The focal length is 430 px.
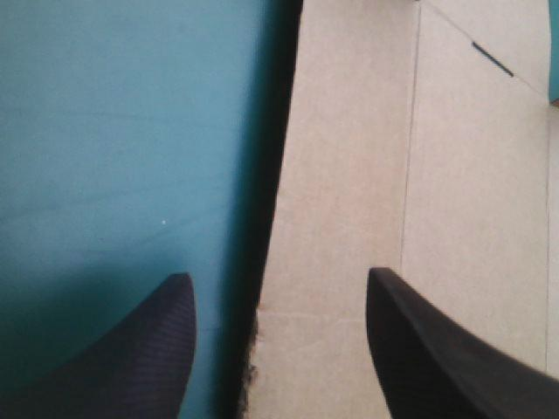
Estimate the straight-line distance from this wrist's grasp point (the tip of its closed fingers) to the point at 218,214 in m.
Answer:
0.060

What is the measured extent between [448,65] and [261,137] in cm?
15.8

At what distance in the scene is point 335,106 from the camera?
215 mm

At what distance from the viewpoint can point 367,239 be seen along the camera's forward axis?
0.219 meters

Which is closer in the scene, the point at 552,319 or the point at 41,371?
the point at 41,371

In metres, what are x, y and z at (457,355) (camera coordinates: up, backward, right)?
(-0.029, -0.075, 0.031)

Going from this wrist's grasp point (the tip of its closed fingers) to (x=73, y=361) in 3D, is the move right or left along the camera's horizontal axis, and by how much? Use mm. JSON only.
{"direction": "left", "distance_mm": 37}

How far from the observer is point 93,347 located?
0.268ft

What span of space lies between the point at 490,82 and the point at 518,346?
7.23 inches

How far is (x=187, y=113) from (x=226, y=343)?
0.091m

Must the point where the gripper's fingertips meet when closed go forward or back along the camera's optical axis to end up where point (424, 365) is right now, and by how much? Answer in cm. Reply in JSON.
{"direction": "back", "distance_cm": 4.1}

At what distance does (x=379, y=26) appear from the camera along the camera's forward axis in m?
0.240

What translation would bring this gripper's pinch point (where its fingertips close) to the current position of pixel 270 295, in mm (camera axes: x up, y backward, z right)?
(-14, -61, -4)

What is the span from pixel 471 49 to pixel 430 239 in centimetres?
13.9

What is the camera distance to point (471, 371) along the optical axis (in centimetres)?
6.9

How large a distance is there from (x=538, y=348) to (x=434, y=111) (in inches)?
7.63

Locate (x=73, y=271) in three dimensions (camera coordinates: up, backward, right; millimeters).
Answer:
(-27, -139, -64)

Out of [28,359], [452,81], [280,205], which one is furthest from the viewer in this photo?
[452,81]

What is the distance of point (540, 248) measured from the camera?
12.90 inches

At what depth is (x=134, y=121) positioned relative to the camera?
0.155 m

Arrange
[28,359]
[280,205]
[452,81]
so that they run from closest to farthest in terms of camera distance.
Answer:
[28,359]
[280,205]
[452,81]

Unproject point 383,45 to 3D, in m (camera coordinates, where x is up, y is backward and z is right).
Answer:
(0.079, -0.241, 0.060)

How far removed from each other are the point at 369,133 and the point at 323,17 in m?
0.063

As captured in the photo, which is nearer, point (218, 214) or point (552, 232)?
point (218, 214)

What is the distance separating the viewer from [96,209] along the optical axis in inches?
5.69

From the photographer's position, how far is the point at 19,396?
0.216 ft

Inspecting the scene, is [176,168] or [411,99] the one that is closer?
[176,168]
